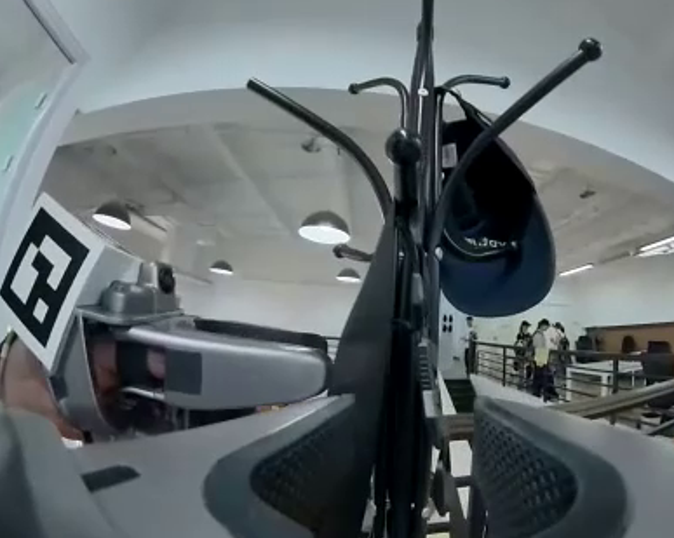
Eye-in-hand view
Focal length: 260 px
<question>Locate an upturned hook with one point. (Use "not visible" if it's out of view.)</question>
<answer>x=551, y=80</answer>
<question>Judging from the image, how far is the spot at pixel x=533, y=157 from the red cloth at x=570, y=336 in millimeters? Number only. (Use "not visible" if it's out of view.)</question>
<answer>not visible</answer>
